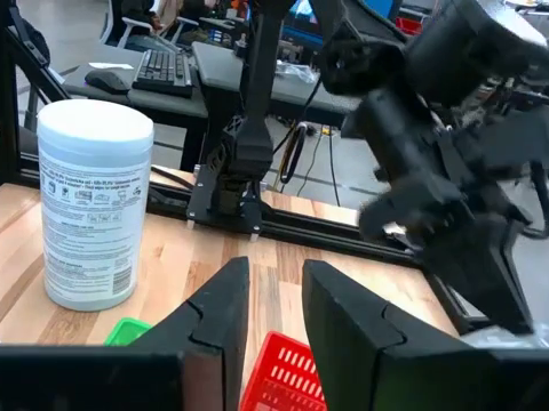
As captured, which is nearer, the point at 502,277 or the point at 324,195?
the point at 502,277

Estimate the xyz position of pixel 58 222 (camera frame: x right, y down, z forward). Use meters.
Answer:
(-0.214, 0.016, 0.348)

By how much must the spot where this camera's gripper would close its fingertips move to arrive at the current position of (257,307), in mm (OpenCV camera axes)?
(-23, 116, 381)

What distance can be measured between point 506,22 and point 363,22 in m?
0.13

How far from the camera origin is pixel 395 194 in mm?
223

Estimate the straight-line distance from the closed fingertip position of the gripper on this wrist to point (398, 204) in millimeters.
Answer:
134

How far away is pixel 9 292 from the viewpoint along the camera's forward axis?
1.283ft

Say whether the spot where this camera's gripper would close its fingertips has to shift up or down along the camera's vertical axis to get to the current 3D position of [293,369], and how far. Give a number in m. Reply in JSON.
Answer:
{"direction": "down", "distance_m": 0.153}

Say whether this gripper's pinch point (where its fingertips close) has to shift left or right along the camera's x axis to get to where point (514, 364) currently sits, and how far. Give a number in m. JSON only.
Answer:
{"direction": "right", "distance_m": 0.022}

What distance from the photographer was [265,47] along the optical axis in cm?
50.7

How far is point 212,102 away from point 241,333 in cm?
90.5

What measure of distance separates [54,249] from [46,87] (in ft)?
0.88

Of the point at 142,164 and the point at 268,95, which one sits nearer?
the point at 142,164

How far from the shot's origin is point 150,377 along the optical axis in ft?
0.11

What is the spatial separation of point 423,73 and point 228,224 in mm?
396

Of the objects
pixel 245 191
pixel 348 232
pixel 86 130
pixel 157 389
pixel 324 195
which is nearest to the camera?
pixel 157 389

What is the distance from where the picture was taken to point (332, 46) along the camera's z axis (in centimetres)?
33.9

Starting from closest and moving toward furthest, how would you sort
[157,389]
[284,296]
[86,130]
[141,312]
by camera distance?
[157,389] → [86,130] → [141,312] → [284,296]

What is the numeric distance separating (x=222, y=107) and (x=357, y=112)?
0.66 m

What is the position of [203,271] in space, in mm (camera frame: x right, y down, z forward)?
(-102, 93, 520)

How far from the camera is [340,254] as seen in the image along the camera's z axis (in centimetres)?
66.2

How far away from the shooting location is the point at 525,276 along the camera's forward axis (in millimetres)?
2766

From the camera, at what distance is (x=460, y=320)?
0.57 metres

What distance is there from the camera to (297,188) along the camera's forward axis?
9.657 feet

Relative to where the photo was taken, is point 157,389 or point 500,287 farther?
point 500,287

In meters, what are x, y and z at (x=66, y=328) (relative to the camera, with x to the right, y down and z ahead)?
(-0.223, 0.132, 0.377)

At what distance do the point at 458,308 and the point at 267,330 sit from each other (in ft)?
1.03
